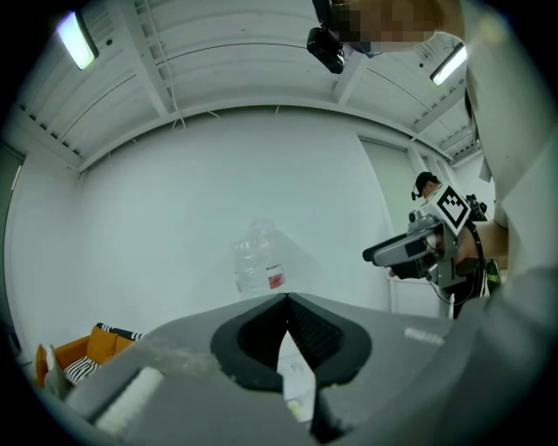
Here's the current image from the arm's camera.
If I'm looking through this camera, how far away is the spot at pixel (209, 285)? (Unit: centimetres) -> 82.2 cm
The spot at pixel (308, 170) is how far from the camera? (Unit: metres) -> 1.087 m
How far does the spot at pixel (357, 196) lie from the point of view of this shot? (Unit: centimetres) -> 110.3 cm
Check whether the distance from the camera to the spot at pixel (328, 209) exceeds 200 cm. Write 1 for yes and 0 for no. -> 0
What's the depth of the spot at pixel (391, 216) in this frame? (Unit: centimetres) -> 124.4 cm
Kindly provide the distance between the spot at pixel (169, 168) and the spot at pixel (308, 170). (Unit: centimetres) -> 127.6 cm
